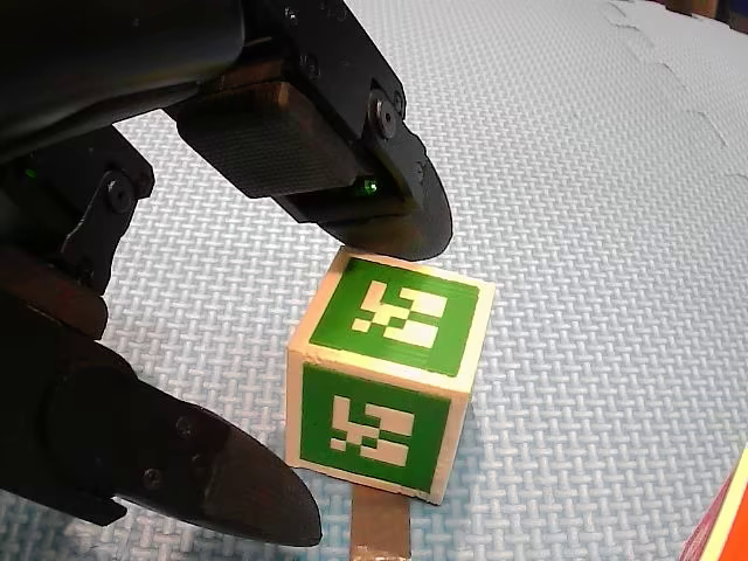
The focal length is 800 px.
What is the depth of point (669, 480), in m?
0.16
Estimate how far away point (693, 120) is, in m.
0.30
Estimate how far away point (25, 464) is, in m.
0.08
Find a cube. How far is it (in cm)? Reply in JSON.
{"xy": [386, 345], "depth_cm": 13.8}
